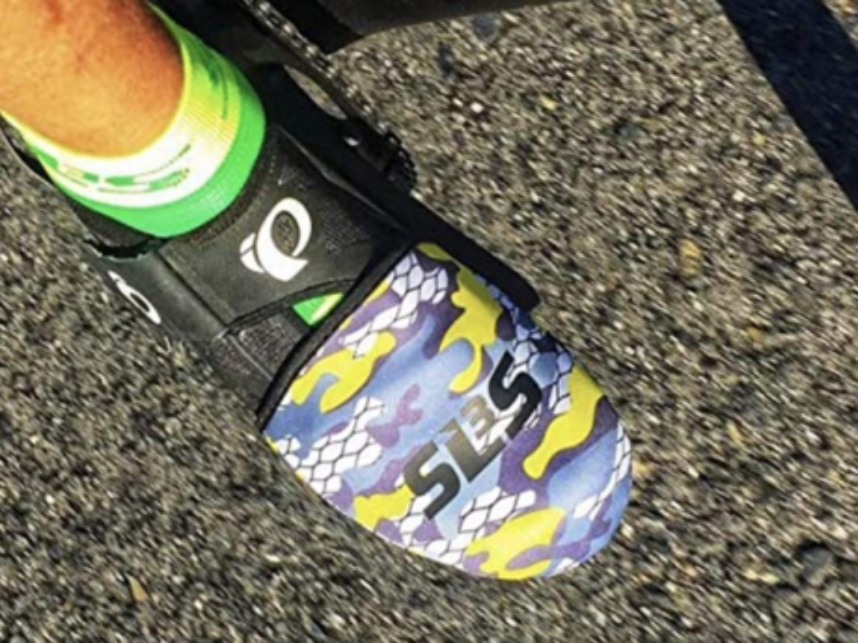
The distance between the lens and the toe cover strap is 74.2 centimetres.
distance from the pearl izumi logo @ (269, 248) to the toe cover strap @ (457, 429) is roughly 9.6 centimetres
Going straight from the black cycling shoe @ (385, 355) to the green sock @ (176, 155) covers 10.9 centimetres.
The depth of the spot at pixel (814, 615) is 75.1 centimetres.
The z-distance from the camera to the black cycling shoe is 73.9 centimetres.
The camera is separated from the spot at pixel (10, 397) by 80.3 centimetres.
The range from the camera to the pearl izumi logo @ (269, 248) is 73.2 centimetres.
